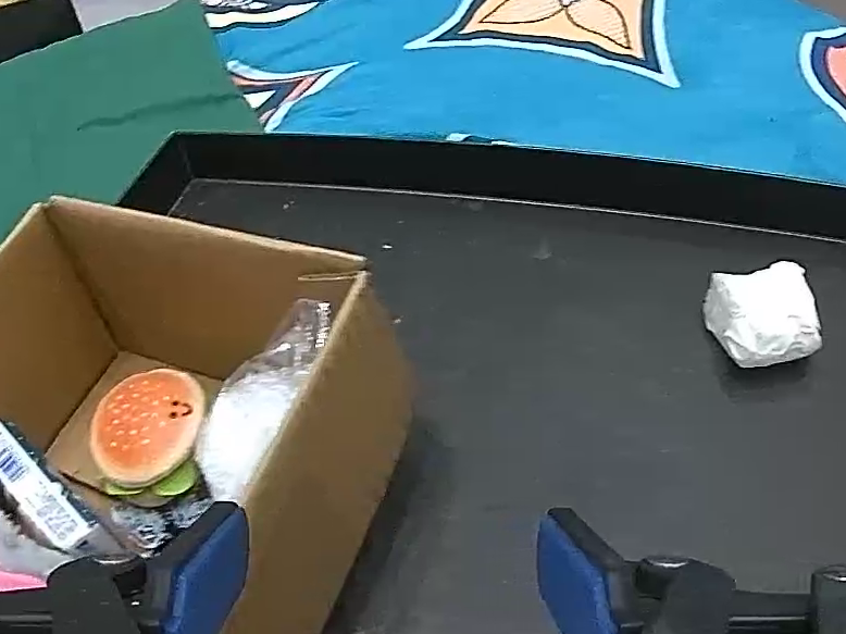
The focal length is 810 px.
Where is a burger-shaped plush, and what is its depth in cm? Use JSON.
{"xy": [147, 421], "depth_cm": 30.3}
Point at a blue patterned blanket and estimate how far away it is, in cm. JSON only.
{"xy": [599, 27], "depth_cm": 51.6}
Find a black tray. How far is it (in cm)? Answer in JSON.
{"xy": [539, 283], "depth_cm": 37.2}
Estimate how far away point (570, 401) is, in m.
0.330
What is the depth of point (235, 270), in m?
0.289
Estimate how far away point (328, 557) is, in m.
0.256
